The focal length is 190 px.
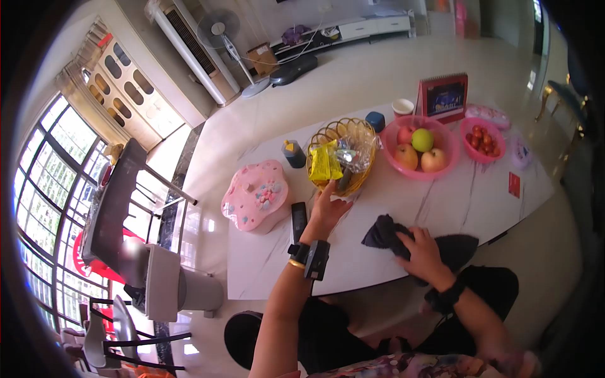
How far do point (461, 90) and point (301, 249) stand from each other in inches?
26.76

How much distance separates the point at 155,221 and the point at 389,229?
6.363 ft

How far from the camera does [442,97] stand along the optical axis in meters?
0.453

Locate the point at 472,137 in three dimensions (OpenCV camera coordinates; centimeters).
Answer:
(50.6, -16.2, 43.0)

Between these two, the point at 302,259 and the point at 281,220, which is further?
the point at 281,220

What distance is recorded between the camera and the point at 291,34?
175.5 cm

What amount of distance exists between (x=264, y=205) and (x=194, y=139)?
6.910 feet

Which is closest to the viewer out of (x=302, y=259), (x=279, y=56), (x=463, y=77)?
(x=302, y=259)

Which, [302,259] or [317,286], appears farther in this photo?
[317,286]

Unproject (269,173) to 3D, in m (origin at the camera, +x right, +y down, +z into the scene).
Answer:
(-0.120, -0.045, 0.558)

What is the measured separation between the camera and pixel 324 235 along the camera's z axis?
0.374 meters

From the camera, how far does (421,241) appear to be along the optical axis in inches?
14.17

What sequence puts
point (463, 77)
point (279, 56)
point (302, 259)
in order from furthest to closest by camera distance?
point (279, 56) > point (463, 77) > point (302, 259)

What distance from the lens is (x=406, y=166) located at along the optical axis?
1.529 ft

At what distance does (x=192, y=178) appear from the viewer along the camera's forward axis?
157.6cm

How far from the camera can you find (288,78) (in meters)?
1.781

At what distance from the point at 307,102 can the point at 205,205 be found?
137.0 centimetres

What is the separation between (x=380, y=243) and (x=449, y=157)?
31.2cm

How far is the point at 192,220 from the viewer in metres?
3.970

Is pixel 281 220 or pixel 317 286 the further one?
pixel 281 220

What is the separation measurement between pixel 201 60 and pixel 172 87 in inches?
17.48

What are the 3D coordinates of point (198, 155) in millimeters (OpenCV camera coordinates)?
(-1192, -359, 1801)

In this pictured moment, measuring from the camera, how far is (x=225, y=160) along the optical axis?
160.4 cm
